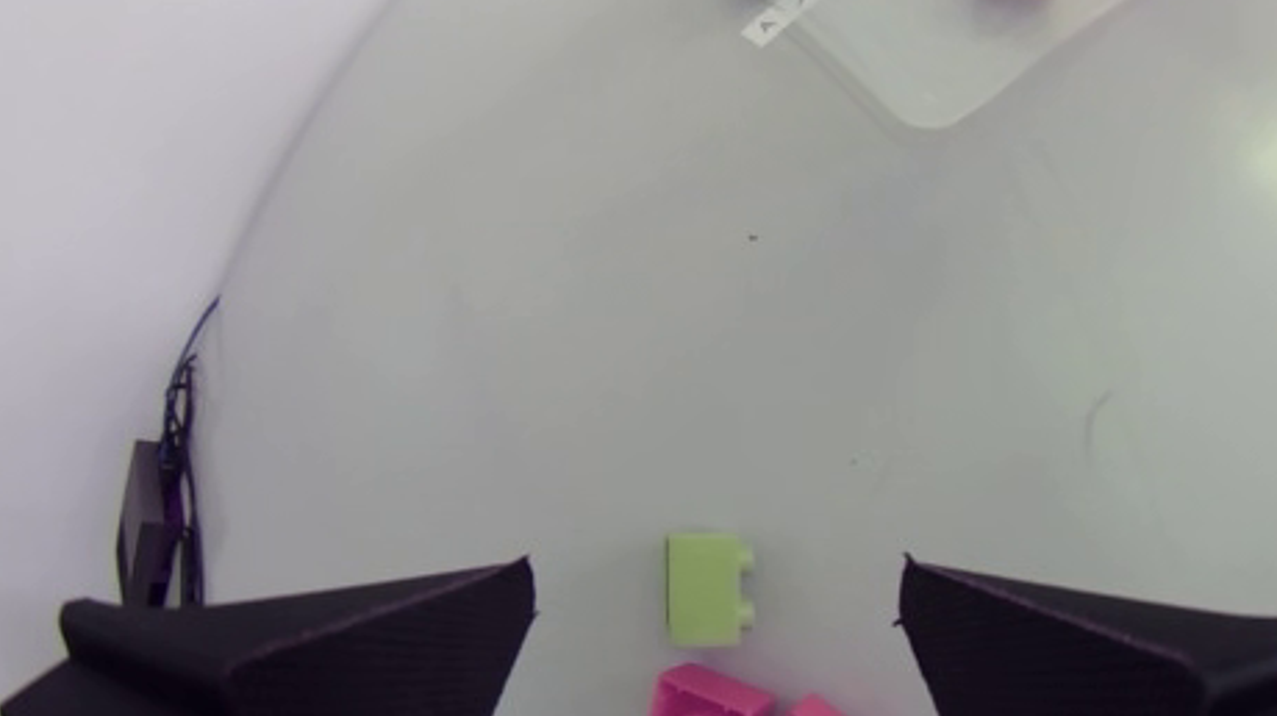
**Does the yellow-green brick stretch wider than 3 centimetres? Write 1 for yes and 0 for no.**
0

**distance camera the yellow-green brick
(Unit: cm) Roughly is fine. Say it as you would aloud.**
sixteen centimetres

**Length of the yellow-green brick in cm? Roughly is fine. Say it as you would aloud.**
three centimetres

